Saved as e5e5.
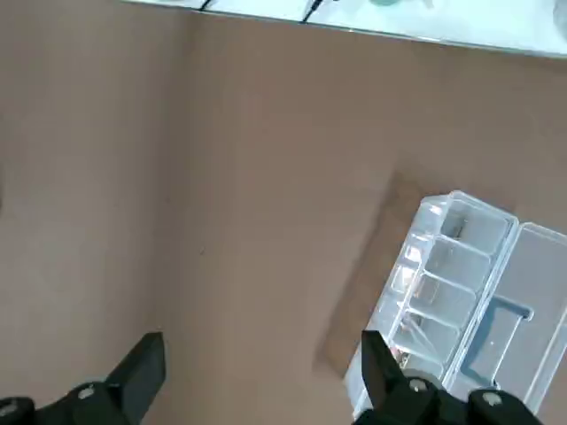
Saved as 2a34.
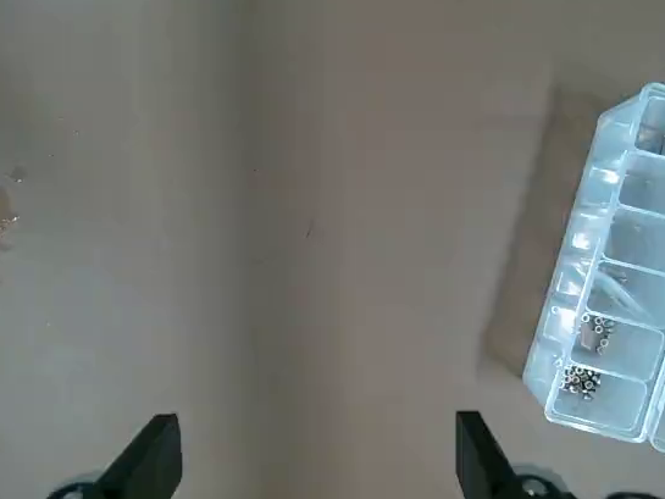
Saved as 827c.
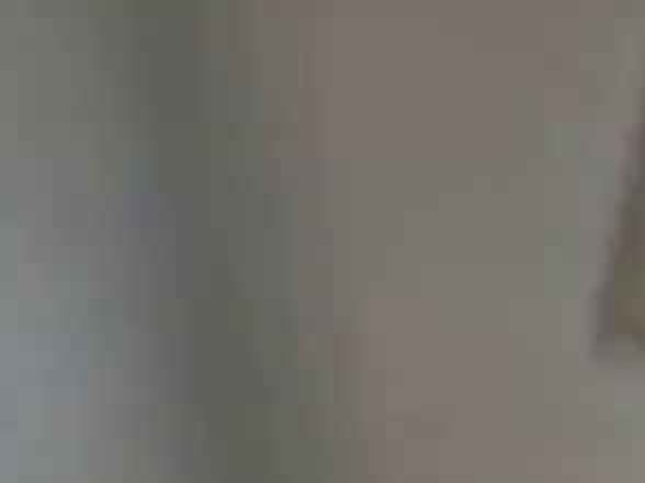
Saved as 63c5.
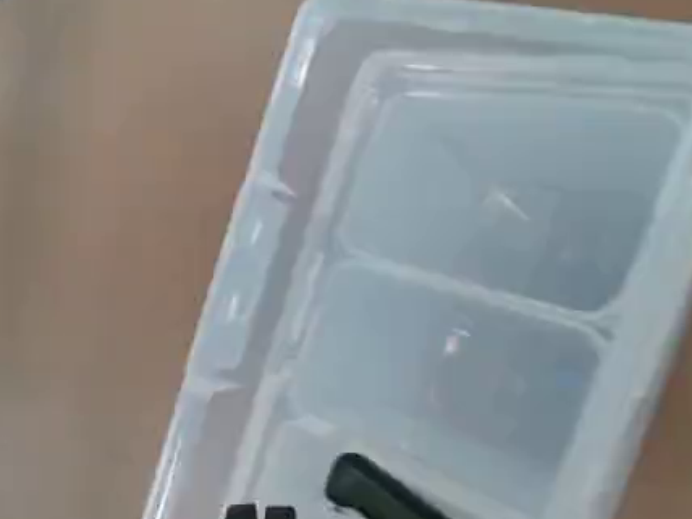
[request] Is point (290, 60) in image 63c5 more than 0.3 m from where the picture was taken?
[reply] No.
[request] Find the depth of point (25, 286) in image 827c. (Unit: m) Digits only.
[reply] 0.627
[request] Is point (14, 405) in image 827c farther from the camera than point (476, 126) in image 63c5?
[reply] Yes.
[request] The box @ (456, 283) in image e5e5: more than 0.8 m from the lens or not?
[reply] No.
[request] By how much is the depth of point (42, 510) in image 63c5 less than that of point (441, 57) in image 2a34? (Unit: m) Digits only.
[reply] 0.128
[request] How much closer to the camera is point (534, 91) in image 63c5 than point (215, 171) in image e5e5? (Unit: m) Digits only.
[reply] 0.340
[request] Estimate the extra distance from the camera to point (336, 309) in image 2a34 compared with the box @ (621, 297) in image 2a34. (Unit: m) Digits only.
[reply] 0.091
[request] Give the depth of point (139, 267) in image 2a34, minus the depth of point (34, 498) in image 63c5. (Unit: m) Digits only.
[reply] 0.163
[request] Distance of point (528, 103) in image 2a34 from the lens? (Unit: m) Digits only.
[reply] 0.547
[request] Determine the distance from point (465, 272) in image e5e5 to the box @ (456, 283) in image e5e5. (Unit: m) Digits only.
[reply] 0.030
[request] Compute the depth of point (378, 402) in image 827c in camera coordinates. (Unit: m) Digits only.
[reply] 0.598
